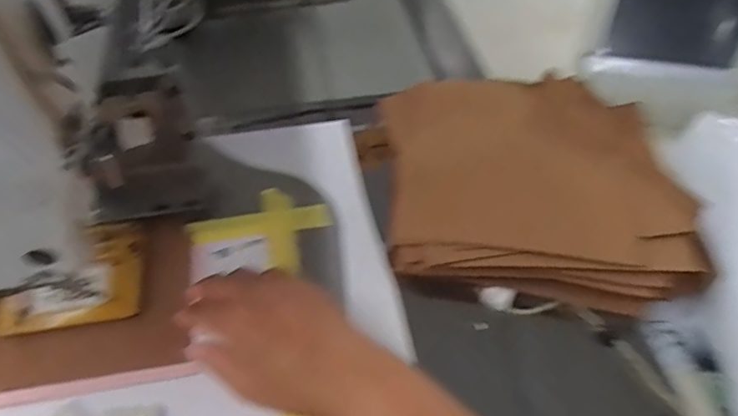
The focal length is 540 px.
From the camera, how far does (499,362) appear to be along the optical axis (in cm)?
41.0

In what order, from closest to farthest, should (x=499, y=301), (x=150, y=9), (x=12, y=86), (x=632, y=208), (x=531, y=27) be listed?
1. (x=12, y=86)
2. (x=499, y=301)
3. (x=632, y=208)
4. (x=150, y=9)
5. (x=531, y=27)

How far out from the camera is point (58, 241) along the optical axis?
318 millimetres

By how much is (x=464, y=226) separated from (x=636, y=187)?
0.170 meters

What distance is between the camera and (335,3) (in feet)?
2.164

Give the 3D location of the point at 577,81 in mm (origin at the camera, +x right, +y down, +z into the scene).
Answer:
(215, -131, 575)

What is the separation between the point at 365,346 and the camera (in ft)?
1.005

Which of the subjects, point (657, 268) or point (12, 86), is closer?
point (12, 86)

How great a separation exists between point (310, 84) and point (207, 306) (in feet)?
1.169

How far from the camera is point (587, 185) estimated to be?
1.639ft

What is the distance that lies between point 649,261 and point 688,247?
0.038m

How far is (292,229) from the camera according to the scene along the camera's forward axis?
1.545 ft

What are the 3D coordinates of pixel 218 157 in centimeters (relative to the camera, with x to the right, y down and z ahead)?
(-13.4, -4.5, 47.1)

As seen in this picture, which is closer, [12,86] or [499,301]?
[12,86]

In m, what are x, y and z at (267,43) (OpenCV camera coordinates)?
(-0.120, -0.192, 0.625)

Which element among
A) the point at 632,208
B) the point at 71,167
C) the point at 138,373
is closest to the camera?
the point at 71,167

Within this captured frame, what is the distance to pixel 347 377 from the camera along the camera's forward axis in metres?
0.307

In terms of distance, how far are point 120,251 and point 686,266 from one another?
449 mm

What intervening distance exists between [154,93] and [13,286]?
6.97 inches

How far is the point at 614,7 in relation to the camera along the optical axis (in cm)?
55.5

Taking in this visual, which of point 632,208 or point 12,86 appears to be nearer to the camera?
point 12,86

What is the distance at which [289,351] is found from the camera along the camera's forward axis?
312 mm
